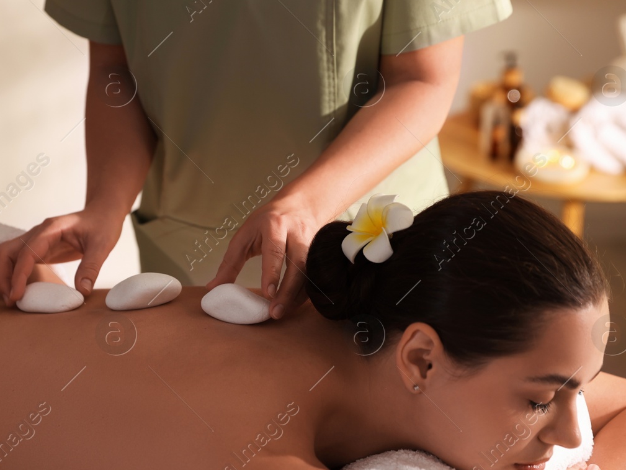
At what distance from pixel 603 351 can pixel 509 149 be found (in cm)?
157

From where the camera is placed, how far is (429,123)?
46.7 inches

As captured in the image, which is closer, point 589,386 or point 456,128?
point 589,386

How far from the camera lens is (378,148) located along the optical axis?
44.5 inches

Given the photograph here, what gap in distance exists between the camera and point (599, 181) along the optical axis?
229 centimetres

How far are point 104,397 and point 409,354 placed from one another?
13.2 inches

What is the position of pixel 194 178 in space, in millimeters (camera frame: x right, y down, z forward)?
(-190, -90, 1330)

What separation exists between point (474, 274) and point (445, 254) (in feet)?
0.13

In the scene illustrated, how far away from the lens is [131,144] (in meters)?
1.31

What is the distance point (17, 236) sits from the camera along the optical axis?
3.83 feet

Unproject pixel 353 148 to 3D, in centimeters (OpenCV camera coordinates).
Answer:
(5, -11, 111)

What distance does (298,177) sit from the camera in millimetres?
1134

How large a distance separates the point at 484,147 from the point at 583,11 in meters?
0.87

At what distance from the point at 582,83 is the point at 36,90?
1700mm

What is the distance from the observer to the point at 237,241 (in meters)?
1.00

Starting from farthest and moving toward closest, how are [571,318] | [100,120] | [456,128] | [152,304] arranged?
[456,128] → [100,120] → [152,304] → [571,318]

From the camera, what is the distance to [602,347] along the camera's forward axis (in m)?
0.91

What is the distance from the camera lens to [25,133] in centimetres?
260

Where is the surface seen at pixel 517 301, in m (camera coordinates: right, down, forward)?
(0.21, 0.07, 0.87)

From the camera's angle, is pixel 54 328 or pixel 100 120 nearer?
pixel 54 328

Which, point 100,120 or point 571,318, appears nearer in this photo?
point 571,318

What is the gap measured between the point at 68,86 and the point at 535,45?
1.63 metres

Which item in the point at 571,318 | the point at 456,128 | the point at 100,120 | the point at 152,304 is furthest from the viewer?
the point at 456,128
